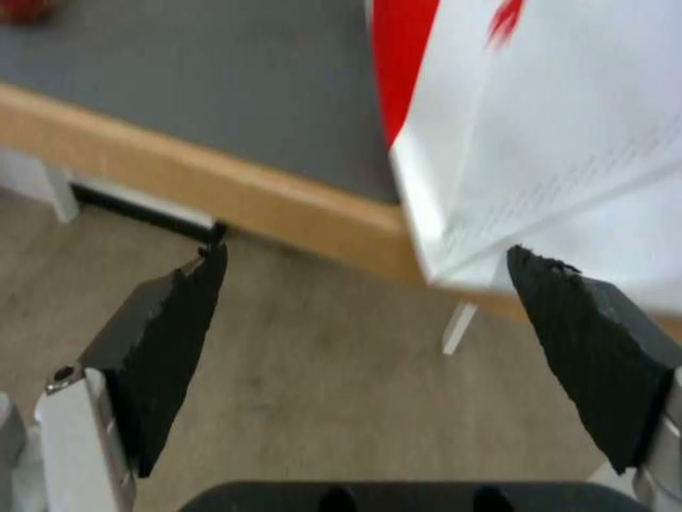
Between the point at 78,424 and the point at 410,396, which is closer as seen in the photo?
the point at 78,424

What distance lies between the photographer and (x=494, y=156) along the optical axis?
0.123 metres

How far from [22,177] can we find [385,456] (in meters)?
1.295

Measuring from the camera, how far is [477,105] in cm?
11.8

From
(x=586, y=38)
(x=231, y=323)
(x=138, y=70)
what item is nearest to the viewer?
(x=586, y=38)

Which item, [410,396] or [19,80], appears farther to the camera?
[410,396]

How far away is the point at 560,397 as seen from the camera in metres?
1.009

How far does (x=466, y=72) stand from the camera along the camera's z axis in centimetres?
11.7

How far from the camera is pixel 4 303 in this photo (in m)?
0.916

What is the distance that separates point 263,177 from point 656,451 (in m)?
0.147

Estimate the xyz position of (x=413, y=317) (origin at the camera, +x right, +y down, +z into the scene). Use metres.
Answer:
(0.215, 0.146, 1.078)

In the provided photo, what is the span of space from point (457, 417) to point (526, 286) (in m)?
0.876

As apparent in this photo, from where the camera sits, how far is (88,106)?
169 mm

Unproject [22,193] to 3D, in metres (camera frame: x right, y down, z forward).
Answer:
(-1.057, -0.150, 1.125)

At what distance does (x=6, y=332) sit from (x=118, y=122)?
1053mm

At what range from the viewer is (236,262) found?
1084 mm

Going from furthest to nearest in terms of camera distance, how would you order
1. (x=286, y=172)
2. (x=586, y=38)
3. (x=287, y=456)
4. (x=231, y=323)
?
(x=231, y=323) > (x=287, y=456) > (x=286, y=172) > (x=586, y=38)

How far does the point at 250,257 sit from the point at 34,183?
73.8cm

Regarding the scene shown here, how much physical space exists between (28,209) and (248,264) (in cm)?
72.1

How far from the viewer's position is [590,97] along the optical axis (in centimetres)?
10.8

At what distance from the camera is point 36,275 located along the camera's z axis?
978 mm

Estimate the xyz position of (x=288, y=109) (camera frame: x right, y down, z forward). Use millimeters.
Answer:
(-32, -63, 201)

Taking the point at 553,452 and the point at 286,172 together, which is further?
the point at 553,452
